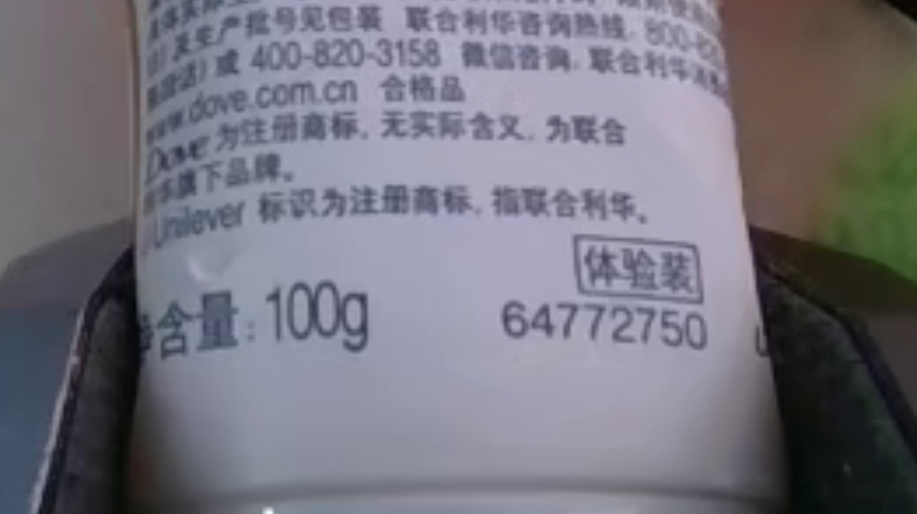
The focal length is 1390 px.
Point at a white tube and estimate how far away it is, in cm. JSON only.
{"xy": [460, 456], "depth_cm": 7.1}
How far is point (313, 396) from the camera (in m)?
0.073
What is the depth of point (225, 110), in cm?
8.0
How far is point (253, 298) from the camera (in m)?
0.076
